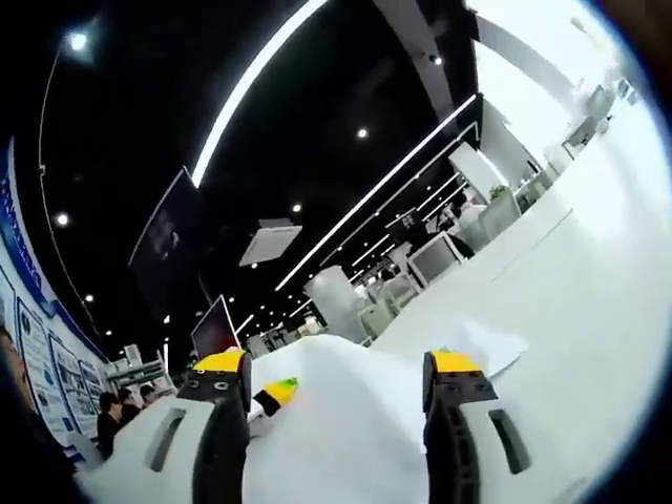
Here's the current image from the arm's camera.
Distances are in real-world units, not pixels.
Between point x=328, y=141 and point x=452, y=305, how far is it?
2.81 m
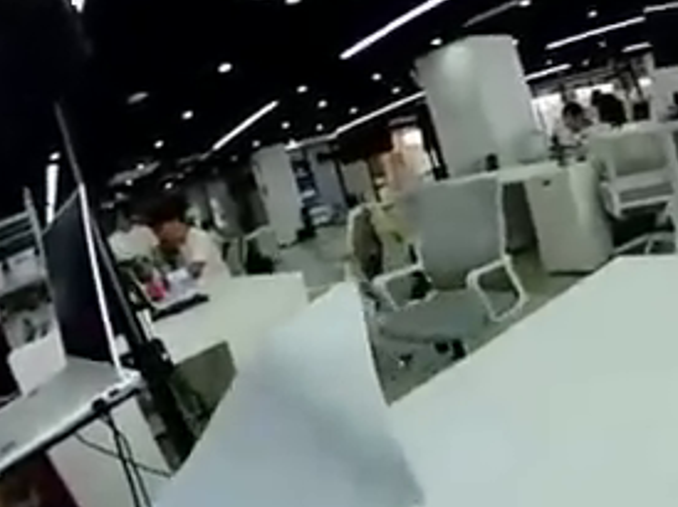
Between point x=463, y=270 and point x=466, y=102, how far is it?
4.82 m
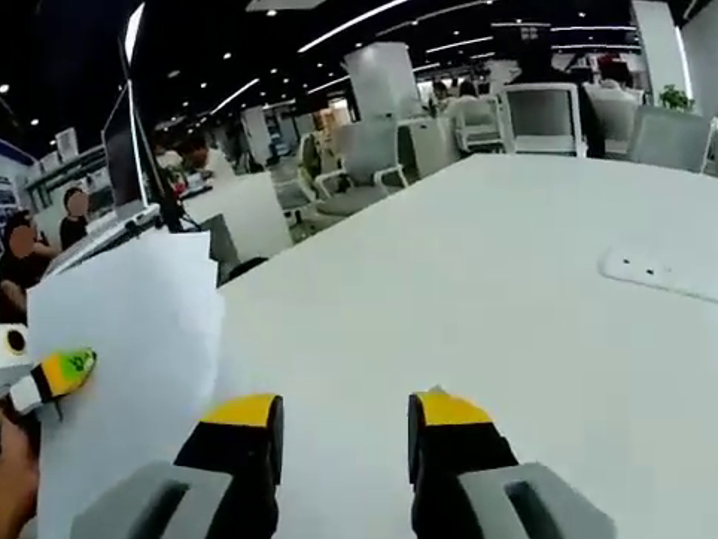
Between point x=435, y=301 and point x=315, y=523, how far is it?
0.22 m
